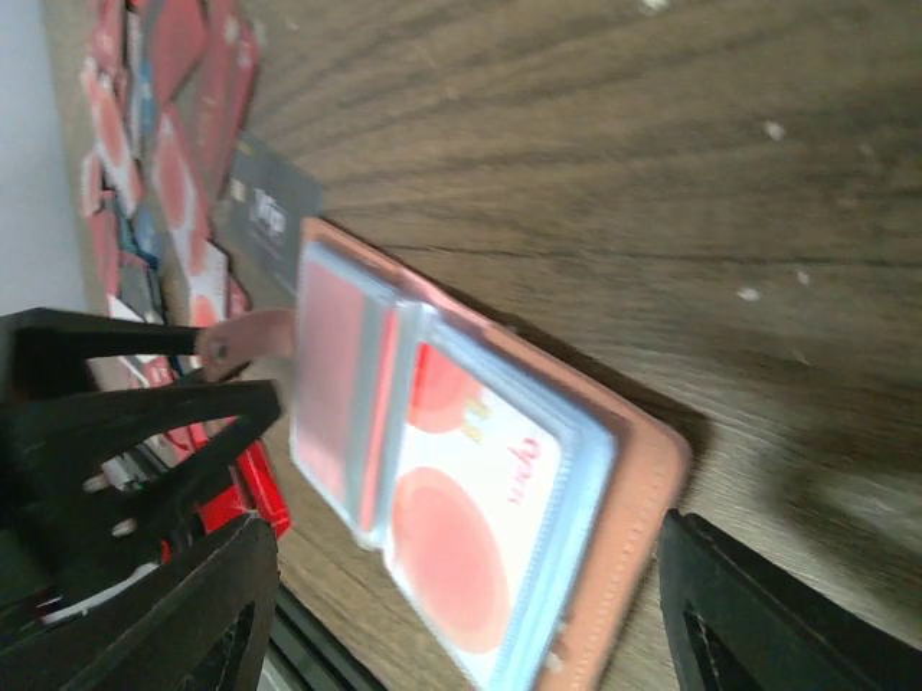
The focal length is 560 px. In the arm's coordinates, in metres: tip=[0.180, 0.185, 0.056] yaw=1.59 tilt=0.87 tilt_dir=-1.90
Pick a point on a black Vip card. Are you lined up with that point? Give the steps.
Black Vip card: at (274, 195)
Where the gripper would land, going straight down: (593, 489)
Gap right in the picture ≈ -0.166 m
Gap up in the picture ≈ 0.072 m
Picture right, in the arm's axes = (cos(yaw), sin(yaw)) = (cos(1.59), sin(1.59)) = (-0.019, 1.000)
Picture up, in the arm's axes = (-sin(yaw), cos(yaw)) = (-1.000, -0.019)
Move = gap right · picture right + gap up · picture up = -0.166 · (-0.019, 1.000) + 0.072 · (-1.000, -0.019) = (-0.069, -0.167) m
Goal = tip + move = (0.180, 0.185) + (-0.069, -0.167) = (0.111, 0.018) m
Length of the move = √((-0.069)² + (-0.167)²) = 0.181 m
Lined up (within 0.02 m)? 0.181 ≥ 0.02, so no
